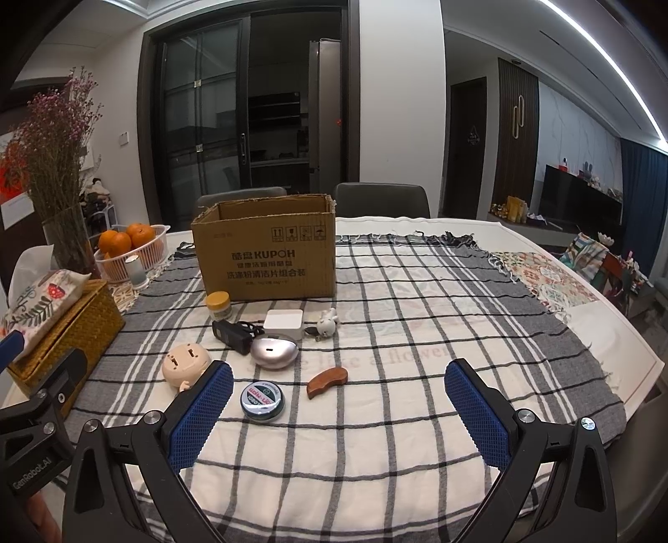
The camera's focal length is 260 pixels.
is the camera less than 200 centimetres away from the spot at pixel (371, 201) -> yep
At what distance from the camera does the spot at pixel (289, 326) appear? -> Close to 34.6 centimetres.
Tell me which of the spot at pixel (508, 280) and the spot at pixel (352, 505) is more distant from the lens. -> I think the spot at pixel (508, 280).
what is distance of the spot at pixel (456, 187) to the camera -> About 322.7 centimetres.
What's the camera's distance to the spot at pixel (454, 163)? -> Close to 317.8 centimetres.
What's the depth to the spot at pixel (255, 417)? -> Close to 23.4 centimetres.
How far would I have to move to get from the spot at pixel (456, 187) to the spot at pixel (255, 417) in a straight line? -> They're about 382.9 centimetres apart.
